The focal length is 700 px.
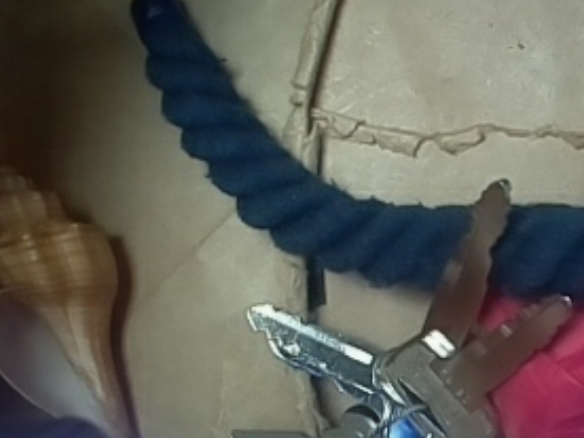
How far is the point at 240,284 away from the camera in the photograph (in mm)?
172

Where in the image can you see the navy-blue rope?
[358,208]

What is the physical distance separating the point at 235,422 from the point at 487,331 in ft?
0.228

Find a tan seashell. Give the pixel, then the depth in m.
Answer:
[62,282], 0.160 m

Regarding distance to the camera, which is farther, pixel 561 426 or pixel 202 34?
pixel 202 34

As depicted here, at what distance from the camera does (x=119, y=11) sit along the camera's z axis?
0.182 m

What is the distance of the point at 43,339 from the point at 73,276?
1.7cm

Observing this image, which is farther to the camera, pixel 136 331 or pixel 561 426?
pixel 136 331

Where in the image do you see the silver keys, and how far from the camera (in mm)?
(400, 398), 149 mm

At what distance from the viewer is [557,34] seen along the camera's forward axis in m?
0.154

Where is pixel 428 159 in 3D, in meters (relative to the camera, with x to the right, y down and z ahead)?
(0.032, -0.014, 0.161)

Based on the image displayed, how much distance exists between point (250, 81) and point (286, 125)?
14 millimetres

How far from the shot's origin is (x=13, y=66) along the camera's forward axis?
0.189 m

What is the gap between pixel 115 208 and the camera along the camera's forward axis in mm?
182

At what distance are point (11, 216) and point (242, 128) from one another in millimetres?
55

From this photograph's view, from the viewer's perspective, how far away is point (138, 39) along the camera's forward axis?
7.10 inches

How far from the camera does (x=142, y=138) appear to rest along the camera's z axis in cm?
18.0

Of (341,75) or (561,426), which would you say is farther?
(341,75)

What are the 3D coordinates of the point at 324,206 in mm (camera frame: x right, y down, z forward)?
(7, -3, 154)

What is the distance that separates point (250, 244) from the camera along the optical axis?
0.563 ft
